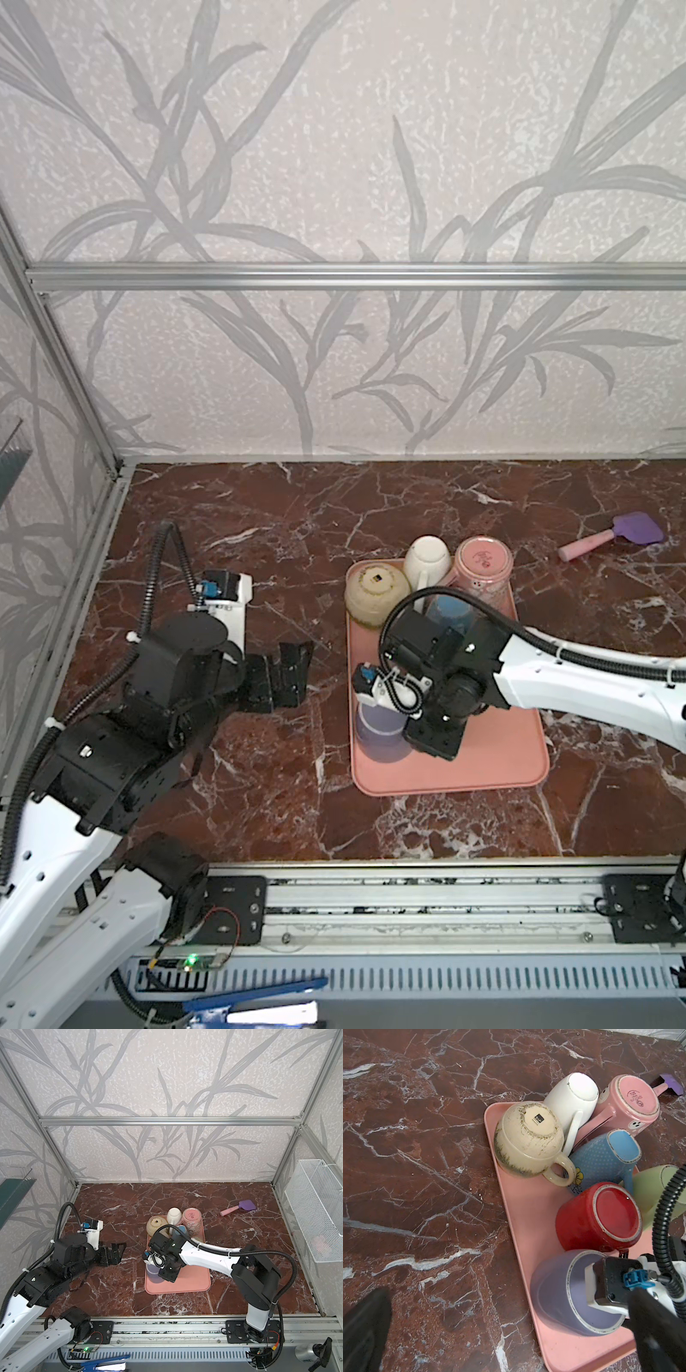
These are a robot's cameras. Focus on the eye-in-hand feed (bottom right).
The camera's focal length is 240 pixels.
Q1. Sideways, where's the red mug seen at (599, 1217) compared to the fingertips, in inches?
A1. Best guess: 4.3 inches to the right.

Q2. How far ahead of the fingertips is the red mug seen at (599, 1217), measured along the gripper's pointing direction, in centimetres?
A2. Looks like 16.9 centimetres.

